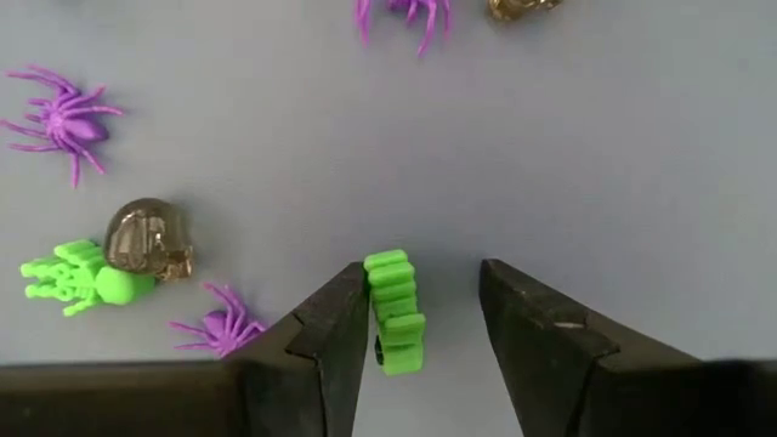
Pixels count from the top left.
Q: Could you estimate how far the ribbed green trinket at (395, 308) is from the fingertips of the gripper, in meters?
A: 0.013 m
